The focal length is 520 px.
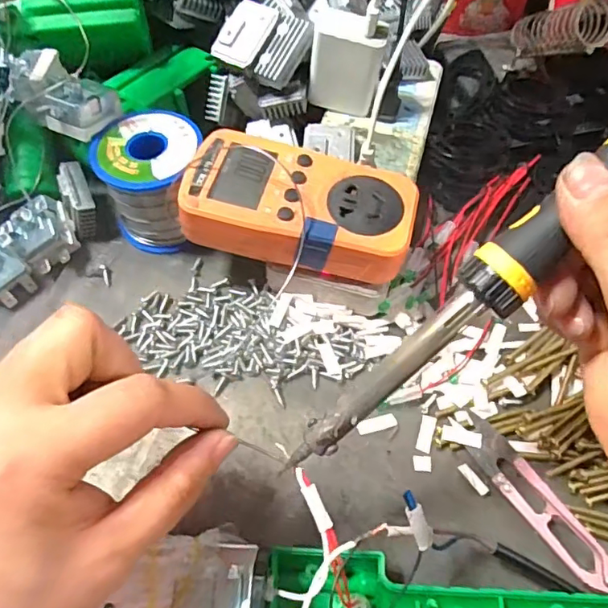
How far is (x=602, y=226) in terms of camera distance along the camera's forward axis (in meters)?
0.161

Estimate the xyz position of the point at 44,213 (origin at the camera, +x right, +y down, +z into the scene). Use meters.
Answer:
(-0.160, -0.056, 0.322)

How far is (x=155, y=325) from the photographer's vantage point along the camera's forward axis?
317mm

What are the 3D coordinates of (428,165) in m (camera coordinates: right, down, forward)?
(0.090, -0.101, 0.378)

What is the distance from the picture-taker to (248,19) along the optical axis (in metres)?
0.346

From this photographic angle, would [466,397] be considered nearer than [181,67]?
Yes

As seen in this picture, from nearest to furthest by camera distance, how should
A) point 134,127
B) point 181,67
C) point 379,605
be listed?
point 379,605
point 134,127
point 181,67

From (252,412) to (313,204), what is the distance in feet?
0.398

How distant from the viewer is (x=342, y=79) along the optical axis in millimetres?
377

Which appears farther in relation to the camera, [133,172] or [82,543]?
[133,172]

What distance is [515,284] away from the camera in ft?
0.590

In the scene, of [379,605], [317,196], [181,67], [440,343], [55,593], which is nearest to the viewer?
[55,593]

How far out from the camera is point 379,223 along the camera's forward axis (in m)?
0.281

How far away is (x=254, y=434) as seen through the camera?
29.1 cm

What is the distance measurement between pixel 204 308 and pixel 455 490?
0.178 meters

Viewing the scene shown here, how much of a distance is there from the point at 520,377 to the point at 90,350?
0.777 feet

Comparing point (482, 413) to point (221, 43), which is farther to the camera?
point (221, 43)

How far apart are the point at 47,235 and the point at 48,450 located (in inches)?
8.21

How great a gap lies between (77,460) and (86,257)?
0.218 m

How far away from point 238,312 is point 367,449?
4.39 inches

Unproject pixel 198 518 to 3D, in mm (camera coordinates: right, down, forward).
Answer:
(-53, 108, 261)

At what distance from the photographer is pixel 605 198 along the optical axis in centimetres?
16.3

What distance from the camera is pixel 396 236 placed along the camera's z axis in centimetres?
27.9
